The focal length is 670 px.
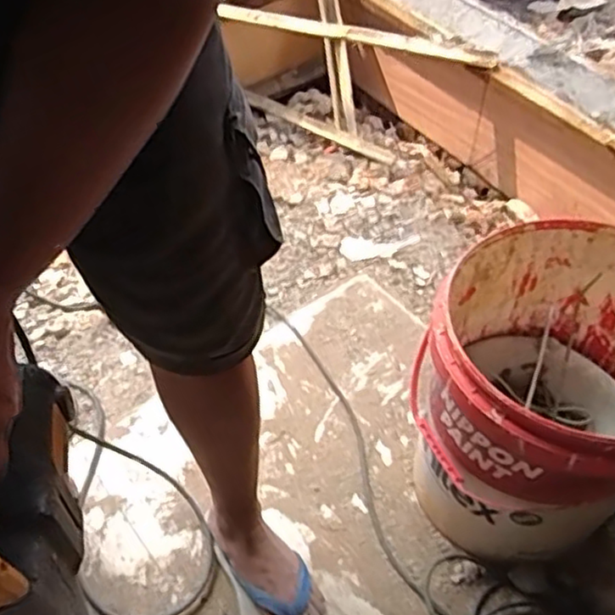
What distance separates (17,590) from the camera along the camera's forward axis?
1.330ft

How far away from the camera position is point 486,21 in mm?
1575

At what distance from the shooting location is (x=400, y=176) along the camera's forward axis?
1587 mm

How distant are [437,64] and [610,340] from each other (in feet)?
2.880

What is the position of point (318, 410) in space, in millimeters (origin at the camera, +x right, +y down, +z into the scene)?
(17, 173, 1099)

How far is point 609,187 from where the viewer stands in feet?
4.260

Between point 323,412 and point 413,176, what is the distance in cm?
70.8

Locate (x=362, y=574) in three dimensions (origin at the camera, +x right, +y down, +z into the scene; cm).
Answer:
(7.7, 37.7, 91.7)

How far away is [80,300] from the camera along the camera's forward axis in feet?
4.263

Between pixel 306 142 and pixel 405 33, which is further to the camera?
pixel 306 142

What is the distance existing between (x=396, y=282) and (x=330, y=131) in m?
0.536

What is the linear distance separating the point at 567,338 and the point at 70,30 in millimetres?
802

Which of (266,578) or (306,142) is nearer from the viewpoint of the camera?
(266,578)

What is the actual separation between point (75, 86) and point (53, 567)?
0.332 m

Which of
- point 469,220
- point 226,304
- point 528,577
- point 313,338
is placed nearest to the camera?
point 226,304

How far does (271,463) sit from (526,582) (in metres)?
0.406

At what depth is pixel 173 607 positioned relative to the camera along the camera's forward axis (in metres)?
0.885

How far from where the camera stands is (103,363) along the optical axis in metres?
1.203

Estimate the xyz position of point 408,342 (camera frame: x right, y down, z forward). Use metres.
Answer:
(0.178, 0.065, 1.203)

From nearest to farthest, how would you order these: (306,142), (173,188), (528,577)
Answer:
(173,188) < (528,577) < (306,142)

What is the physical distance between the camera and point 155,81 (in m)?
0.329

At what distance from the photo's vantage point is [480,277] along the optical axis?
2.839 feet

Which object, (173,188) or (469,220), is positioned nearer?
(173,188)
